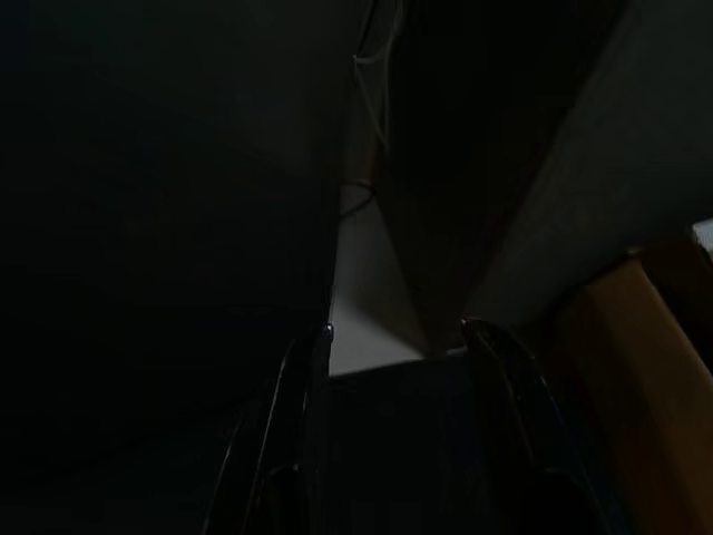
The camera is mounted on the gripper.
distance camera the point at column 538, row 375
Give it in centimetres.
8.4 centimetres
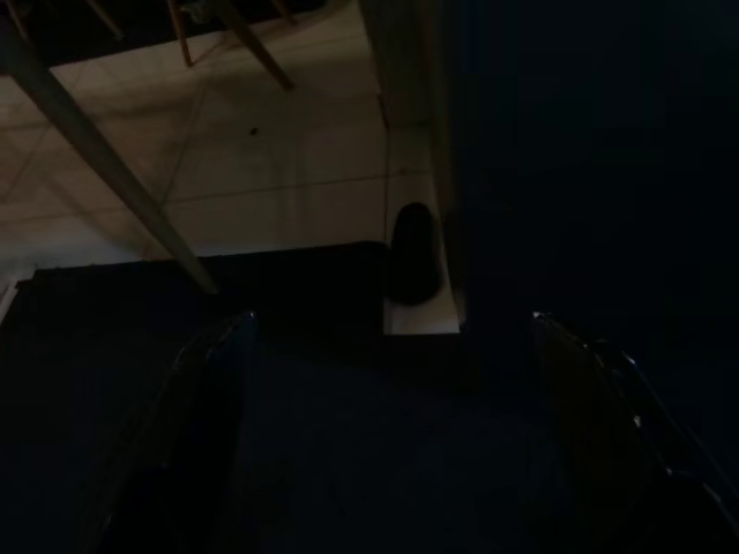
distance camera the point at column 327, row 218
Give it in centimetres.
86.3 centimetres
